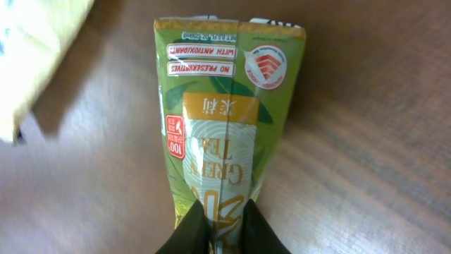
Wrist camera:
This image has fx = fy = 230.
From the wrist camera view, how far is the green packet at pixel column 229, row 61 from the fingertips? 60 mm
